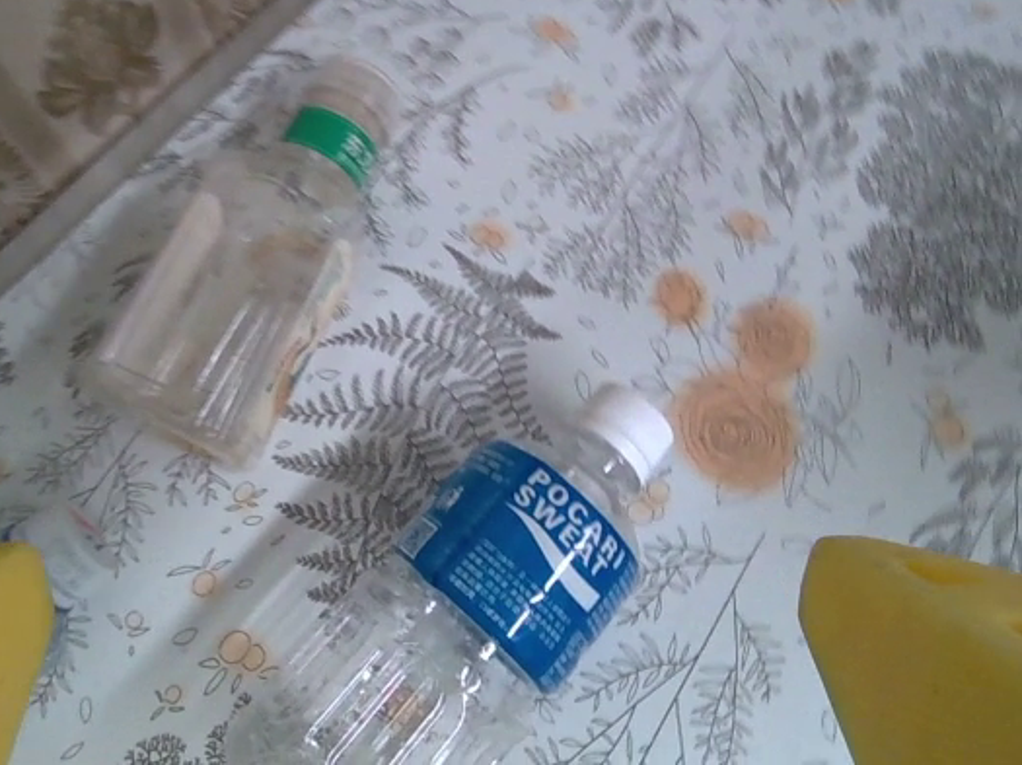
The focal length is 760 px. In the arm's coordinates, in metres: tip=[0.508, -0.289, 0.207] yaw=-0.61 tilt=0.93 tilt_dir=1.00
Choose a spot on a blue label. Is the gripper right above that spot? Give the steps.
Blue label: at (516, 549)
Spot straight below the gripper: (454, 647)
Error right in the image: about 0.019 m
Error up in the image: about 0.022 m
Image right, in the arm's axes = (cos(yaw), sin(yaw)) = (cos(-0.61), sin(-0.61)) = (0.820, -0.573)
Image up, in the arm's axes = (-sin(yaw), cos(yaw)) = (0.573, 0.820)
Move = error right * image right + error up * image up = 0.019 * (0.820, -0.573) + 0.022 * (0.573, 0.820) = (0.028, 0.007) m
Goal = tip + move = (0.508, -0.289) + (0.028, 0.007) = (0.536, -0.282) m
Distance to move = sqrt(0.028^2 + 0.007^2) = 0.029 m
Lined up (within 0.02 m)? 0.029 >= 0.02, so no
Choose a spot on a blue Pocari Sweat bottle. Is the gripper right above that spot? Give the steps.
Blue Pocari Sweat bottle: at (427, 666)
Spot straight below the gripper: (454, 647)
Error right in the image: about -0.010 m
Error up in the image: about -0.005 m
Image right, in the arm's axes = (cos(yaw), sin(yaw)) = (cos(-0.61), sin(-0.61)) = (0.820, -0.573)
Image up, in the arm's axes = (-sin(yaw), cos(yaw)) = (0.573, 0.820)
Move = error right * image right + error up * image up = -0.010 * (0.820, -0.573) + (-0.005) * (0.573, 0.820) = (-0.011, 0.002) m
Goal = tip + move = (0.508, -0.289) + (-0.011, 0.002) = (0.497, -0.287) m
Distance to move = sqrt((-0.011)^2 + 0.002^2) = 0.011 m
Lined up (within 0.02 m)? 0.011 < 0.02, so yes
